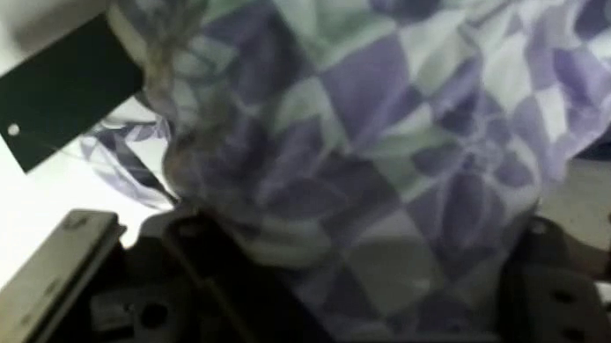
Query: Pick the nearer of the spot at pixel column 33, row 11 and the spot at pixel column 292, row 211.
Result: The spot at pixel column 292, row 211.
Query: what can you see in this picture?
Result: a patterned piece of fabric, a dark tag with a small hole, and dark gripper parts along the bottom edge.
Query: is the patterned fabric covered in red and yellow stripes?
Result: no, it has a purple, white and pale green checked pattern with some floral shapes.
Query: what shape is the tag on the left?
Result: a flat rectangle
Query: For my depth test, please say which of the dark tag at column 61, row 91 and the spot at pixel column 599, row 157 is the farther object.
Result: The spot at pixel column 599, row 157.
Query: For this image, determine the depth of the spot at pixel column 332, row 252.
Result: Approximately 112 mm.
